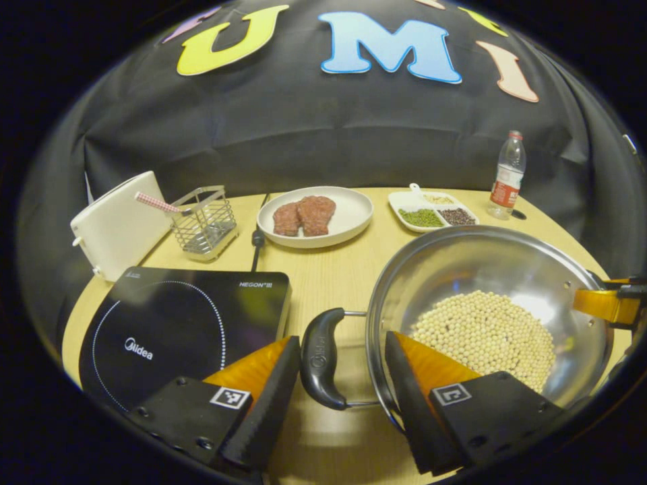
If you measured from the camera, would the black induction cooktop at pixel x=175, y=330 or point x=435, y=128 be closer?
The black induction cooktop at pixel x=175, y=330.

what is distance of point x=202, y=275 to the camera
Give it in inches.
8.6 inches.

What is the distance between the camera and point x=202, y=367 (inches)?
4.9 inches.

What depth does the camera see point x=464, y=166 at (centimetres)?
46.5 centimetres.

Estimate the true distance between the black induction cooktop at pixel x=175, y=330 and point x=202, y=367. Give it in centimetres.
5.6 centimetres.

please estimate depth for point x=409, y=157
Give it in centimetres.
47.3 centimetres.

